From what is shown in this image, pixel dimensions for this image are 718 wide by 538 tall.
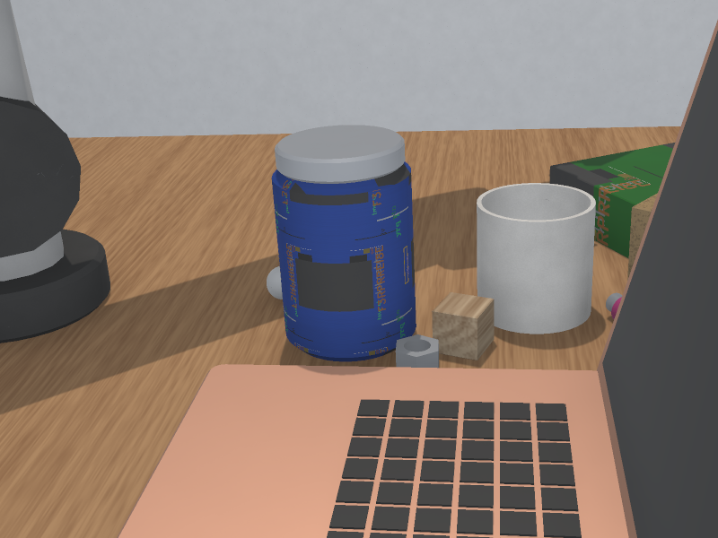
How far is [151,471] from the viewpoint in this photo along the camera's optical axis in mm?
511

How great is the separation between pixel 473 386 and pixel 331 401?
0.262ft

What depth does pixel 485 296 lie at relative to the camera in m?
0.645

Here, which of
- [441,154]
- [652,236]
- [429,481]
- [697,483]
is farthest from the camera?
[441,154]

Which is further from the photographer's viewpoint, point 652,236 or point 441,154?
point 441,154

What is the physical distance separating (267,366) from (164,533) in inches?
6.20

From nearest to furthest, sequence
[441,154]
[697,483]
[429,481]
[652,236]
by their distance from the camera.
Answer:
1. [697,483]
2. [429,481]
3. [652,236]
4. [441,154]

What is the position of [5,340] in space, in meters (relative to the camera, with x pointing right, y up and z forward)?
(-0.236, -0.048, 0.656)

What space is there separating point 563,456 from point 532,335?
156mm

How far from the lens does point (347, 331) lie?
59.4 centimetres

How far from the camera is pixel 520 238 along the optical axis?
1.994 feet

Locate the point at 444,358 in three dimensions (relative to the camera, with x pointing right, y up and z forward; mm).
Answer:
(53, -55, 607)

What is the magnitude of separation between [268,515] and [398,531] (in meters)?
0.061

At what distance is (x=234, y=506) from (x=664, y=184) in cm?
26.9

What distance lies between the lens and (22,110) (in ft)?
2.037

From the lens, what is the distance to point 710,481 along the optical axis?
342mm

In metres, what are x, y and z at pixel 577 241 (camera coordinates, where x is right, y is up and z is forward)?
(0.137, 0.017, 0.612)

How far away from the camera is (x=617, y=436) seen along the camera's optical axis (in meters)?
0.479

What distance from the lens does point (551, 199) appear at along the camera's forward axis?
2.188 feet

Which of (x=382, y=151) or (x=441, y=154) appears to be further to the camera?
(x=441, y=154)

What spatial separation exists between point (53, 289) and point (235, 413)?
0.645 feet

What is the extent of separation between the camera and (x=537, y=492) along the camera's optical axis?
457 mm

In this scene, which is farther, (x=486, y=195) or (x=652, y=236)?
(x=486, y=195)
